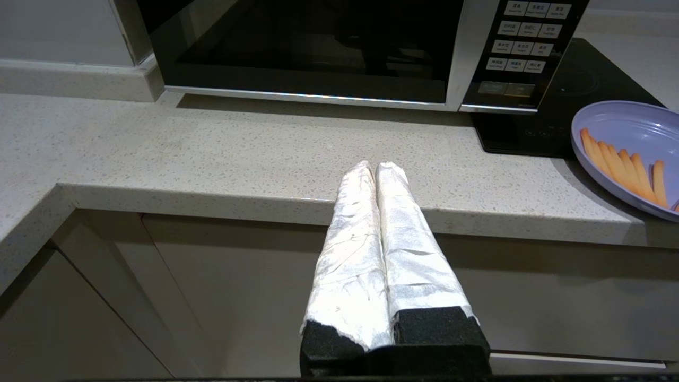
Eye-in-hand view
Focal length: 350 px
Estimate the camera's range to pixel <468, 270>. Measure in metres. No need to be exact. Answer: 0.42 m.
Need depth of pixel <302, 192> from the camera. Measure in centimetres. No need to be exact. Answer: 36 cm.
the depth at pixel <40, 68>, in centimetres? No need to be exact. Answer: 47 cm.
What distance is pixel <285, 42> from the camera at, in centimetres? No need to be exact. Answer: 40 cm.
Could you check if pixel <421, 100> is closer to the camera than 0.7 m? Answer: Yes.
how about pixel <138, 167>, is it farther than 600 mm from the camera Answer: No.
